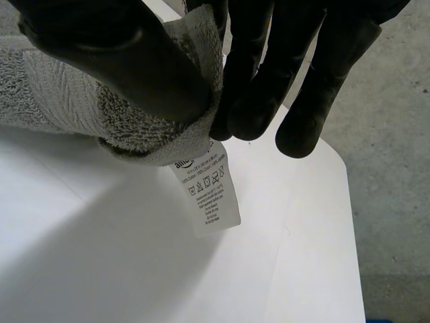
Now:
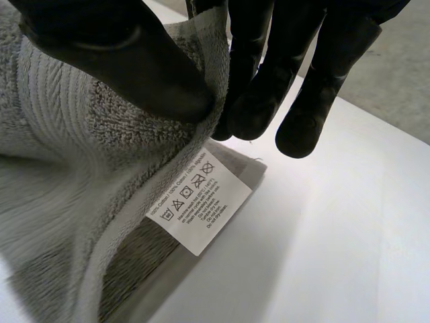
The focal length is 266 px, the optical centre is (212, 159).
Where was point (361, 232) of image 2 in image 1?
[268, 219]
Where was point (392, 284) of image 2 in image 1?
[285, 267]
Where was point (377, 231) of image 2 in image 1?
[282, 220]
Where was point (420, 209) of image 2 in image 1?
[320, 204]
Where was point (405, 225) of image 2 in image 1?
[305, 217]
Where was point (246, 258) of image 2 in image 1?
[150, 234]
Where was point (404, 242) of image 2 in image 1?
[302, 231]
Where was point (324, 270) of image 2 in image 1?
[228, 252]
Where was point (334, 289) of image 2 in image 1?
[234, 270]
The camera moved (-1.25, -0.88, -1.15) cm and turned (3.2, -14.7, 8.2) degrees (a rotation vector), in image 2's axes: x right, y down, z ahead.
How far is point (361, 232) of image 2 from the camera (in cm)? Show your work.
Match in image 1: (268, 219)
Lens distortion: small
Corrected for the turn = (268, 219) rotated by (-3.2, 14.7, -8.2) degrees = (357, 227)
Parallax in y = 227 − 232 = -5 px, too small to triangulate
Estimated depth ≈ 27.5 cm
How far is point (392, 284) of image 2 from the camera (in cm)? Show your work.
Match in image 1: (285, 267)
Lens distortion: small
Corrected for the turn = (285, 267) rotated by (-3.2, 14.7, -8.2) degrees = (388, 281)
Parallax in x = 388 − 392 = -4 px, too small to triangulate
Estimated depth ≈ 24.0 cm
